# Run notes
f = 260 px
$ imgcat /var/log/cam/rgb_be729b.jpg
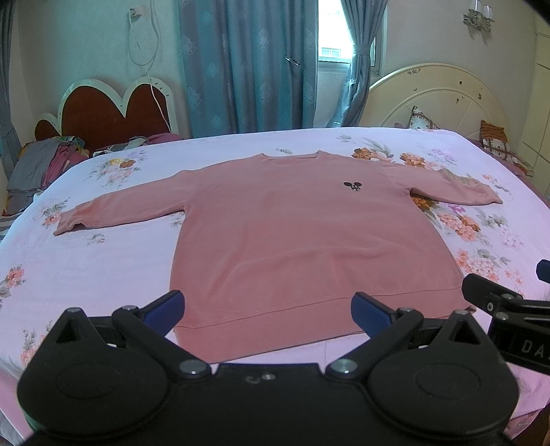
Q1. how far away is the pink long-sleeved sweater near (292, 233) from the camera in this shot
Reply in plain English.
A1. The pink long-sleeved sweater near (292, 233) sits about 0.462 m away.

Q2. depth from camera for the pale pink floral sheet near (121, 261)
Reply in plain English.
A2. I'd say 0.418 m.

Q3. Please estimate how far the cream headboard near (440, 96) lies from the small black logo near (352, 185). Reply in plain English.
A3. About 1.658 m, straight-line.

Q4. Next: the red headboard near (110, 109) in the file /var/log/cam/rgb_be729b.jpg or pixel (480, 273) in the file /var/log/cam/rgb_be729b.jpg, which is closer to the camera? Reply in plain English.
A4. That would be pixel (480, 273) in the file /var/log/cam/rgb_be729b.jpg.

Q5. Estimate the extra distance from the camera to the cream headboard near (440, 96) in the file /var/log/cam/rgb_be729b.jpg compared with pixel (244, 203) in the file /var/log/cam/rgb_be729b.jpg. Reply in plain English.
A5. by 0.873 m

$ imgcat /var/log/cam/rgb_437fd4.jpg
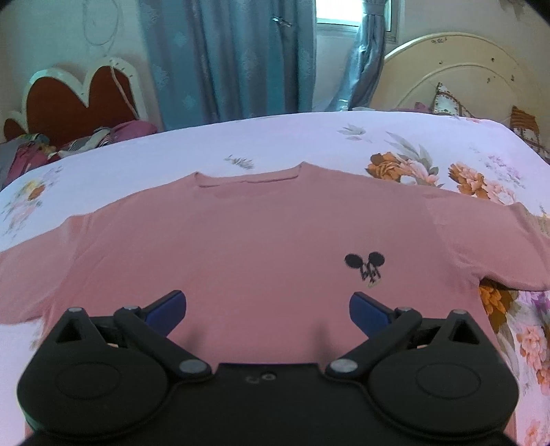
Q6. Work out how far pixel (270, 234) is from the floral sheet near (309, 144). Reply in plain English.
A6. Best guess: 0.233 m.

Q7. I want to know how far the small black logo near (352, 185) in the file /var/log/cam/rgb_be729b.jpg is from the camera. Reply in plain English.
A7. I'd estimate 0.591 m.

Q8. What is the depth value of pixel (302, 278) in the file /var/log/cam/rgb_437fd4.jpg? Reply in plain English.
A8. 0.262 m or so.

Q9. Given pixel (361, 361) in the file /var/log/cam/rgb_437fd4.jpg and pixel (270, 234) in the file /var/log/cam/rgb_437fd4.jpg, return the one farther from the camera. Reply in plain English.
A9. Pixel (270, 234) in the file /var/log/cam/rgb_437fd4.jpg lies farther out.

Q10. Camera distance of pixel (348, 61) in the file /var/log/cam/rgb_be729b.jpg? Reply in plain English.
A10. Somewhere near 1.380 m.

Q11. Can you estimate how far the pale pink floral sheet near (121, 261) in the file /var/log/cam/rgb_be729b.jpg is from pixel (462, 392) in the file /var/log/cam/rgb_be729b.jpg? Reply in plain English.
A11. I'd say 0.499 m.

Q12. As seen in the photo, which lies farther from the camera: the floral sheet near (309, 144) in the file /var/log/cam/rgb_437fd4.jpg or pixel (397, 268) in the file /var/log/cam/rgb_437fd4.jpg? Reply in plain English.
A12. The more distant is the floral sheet near (309, 144) in the file /var/log/cam/rgb_437fd4.jpg.

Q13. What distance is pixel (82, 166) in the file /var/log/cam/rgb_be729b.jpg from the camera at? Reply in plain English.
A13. Maybe 0.779 m.

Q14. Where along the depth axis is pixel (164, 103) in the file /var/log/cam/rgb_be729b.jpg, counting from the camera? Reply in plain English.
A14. 1.443 m or so.

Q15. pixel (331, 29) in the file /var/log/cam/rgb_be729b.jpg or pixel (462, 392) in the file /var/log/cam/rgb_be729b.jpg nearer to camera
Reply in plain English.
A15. Pixel (462, 392) in the file /var/log/cam/rgb_be729b.jpg is nearer.

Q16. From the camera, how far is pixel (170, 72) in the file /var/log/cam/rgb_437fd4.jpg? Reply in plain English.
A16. Maybe 1.031 m.

